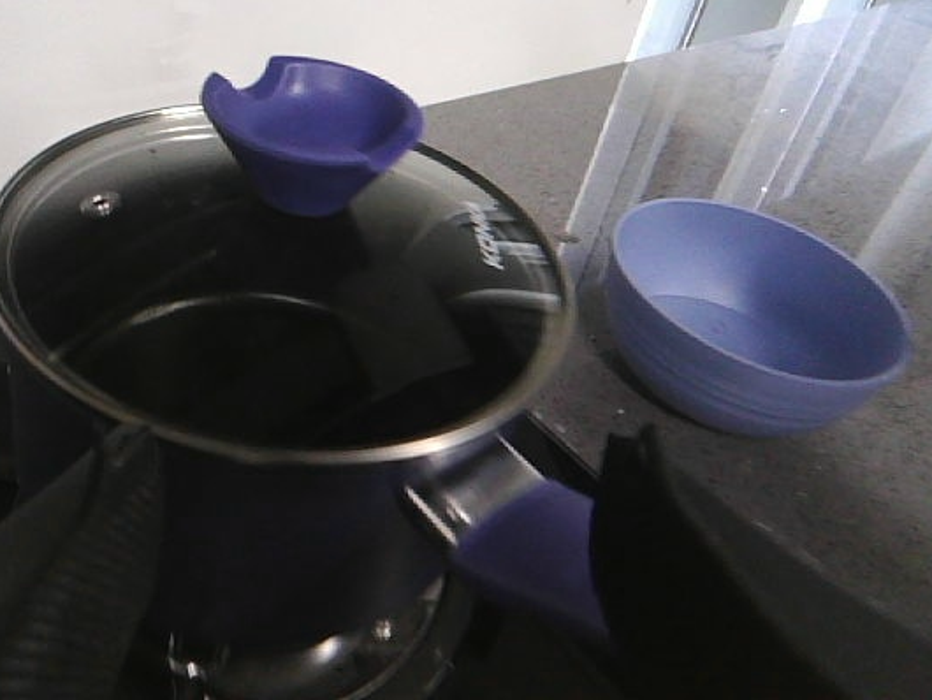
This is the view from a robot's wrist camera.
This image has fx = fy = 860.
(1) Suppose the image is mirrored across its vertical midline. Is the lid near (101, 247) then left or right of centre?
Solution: right
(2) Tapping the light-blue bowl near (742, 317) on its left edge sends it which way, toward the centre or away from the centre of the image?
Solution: away from the centre
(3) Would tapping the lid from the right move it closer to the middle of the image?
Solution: no
